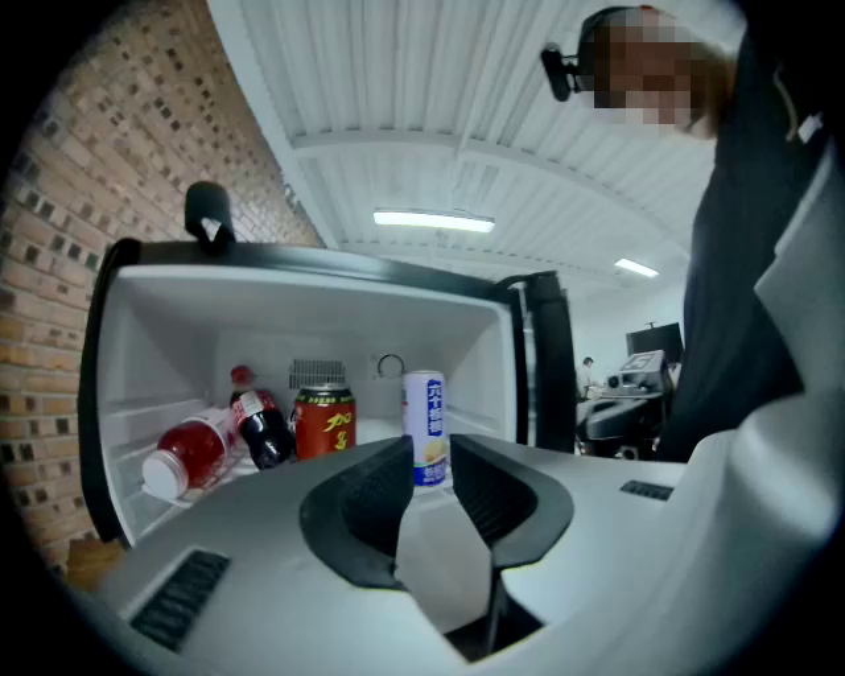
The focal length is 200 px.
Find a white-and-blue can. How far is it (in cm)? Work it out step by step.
Pixel: (424, 427)
Edge pixels: (405, 429), (444, 427)
Size in pixels = √((444 - 405)² + (429 - 427)²) = 39 px
True size ≈ 4.8 cm
Depth = focal length × true size / size in pixels = 200 × 4.8 / 39 = 24.6 cm
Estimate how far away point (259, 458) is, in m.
0.182
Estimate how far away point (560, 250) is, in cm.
274.6
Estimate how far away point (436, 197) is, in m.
2.001
